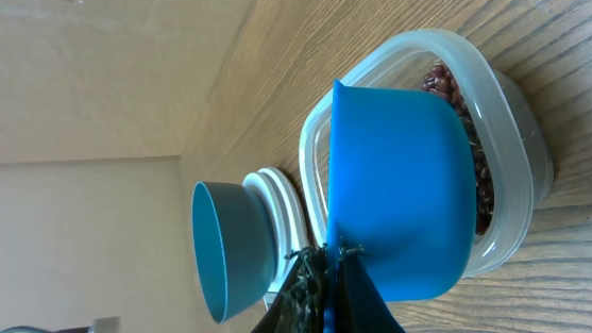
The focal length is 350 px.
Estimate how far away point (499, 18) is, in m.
0.199
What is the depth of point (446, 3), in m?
0.229
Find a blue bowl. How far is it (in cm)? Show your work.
Pixel: (235, 252)
Endpoints: (225, 183), (243, 309)
Apparent size = √((243 - 225)² + (309 - 183)²) = 127 px
True size ≈ 13.9 cm
Distance = focal length · true size / apparent size = 350 · 13.9 / 127 = 38.3 cm
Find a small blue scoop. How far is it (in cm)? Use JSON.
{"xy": [402, 169], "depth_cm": 10.6}
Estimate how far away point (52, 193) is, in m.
0.986
